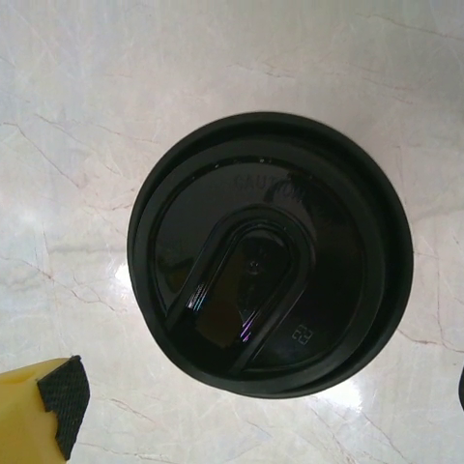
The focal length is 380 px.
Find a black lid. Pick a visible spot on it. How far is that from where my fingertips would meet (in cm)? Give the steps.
Where the fingertips would meet: at (273, 376), depth ≈ 9.3 cm
Black lid: at (270, 258), depth ≈ 10.5 cm
Ahead = object depth − fingertip depth = 10.5 − 9.3 = 1.2 cm
Right of the fingertips ≈ -0.1 cm
Down from the fingertips ≈ -2.8 cm
Distance = √(ahead² + right² + down²) = √(1.2² + (-0.1)² + (-2.8)²) = 3.0 cm
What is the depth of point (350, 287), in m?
0.100
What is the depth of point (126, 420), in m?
0.264
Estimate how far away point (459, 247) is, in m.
0.208
